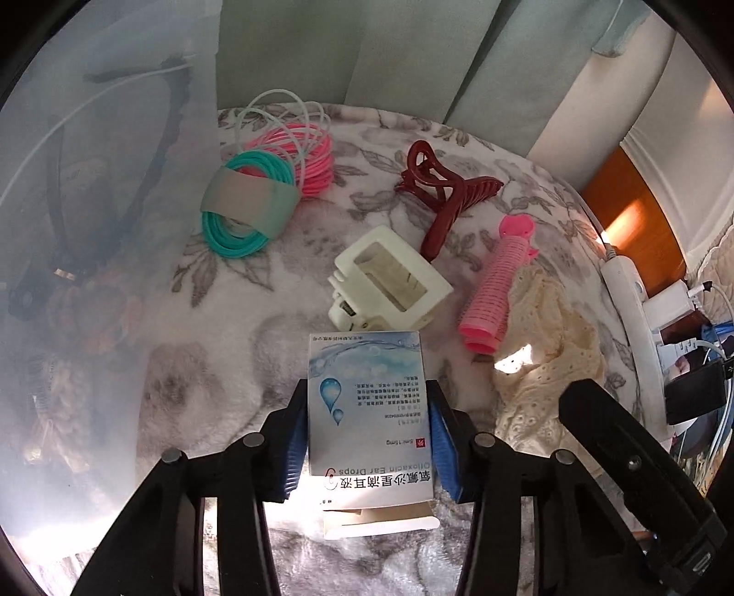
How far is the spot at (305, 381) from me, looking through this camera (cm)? Approximately 10.9cm.
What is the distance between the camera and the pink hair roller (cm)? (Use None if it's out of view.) It's 13.3cm away.
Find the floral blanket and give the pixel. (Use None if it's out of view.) (207, 380)
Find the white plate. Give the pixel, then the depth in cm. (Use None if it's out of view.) None
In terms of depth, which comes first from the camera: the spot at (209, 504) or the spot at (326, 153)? The spot at (209, 504) is closer.
